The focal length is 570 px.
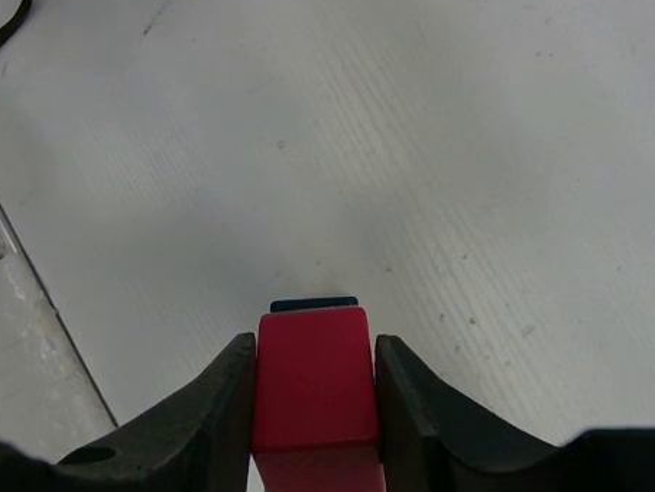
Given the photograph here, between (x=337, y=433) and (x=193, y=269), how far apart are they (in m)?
0.183

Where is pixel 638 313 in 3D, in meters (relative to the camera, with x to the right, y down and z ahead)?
(0.159, 0.034, 0.289)

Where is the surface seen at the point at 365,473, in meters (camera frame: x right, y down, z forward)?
(0.009, 0.056, 0.138)

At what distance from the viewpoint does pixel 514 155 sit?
11.73 inches

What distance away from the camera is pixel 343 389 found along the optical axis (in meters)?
0.139

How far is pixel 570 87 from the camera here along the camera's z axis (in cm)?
30.0

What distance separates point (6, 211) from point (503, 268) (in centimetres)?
26.3

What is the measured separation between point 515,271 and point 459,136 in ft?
0.248

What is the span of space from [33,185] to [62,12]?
0.096m

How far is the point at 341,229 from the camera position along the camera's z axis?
0.973ft

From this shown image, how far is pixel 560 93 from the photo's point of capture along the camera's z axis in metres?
0.300

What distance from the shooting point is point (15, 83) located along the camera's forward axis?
0.306m

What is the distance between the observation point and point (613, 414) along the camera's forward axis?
0.933 feet

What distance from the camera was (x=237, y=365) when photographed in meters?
0.119

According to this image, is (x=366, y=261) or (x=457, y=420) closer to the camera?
(x=457, y=420)

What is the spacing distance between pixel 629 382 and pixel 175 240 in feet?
0.802

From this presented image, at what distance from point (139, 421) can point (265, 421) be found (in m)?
0.050

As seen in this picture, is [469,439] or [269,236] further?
[269,236]

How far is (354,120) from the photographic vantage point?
30.1cm

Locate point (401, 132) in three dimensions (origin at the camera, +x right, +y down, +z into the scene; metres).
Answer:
(0.039, -0.059, 0.300)
